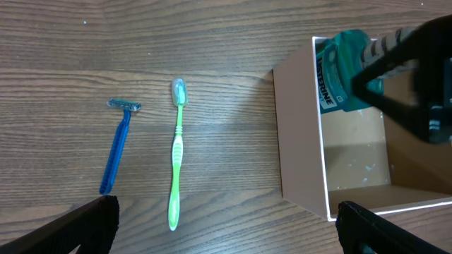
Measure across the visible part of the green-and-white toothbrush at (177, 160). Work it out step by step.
Physical span ~ 18.4 cm
Edges: (176, 227), (180, 78)
Apparent span = sqrt((180 - 176)**2 + (227 - 78)**2) = 149 px
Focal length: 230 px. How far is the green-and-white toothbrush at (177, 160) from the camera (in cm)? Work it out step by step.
Depth = focal length * physical span / apparent span = 230 * 18.4 / 149 = 28.4 cm
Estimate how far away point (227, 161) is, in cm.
30.6
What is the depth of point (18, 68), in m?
0.266
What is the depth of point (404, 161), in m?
0.329
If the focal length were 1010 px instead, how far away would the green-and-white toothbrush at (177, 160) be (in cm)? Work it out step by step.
Depth = focal length * physical span / apparent span = 1010 * 18.4 / 149 = 124.7 cm
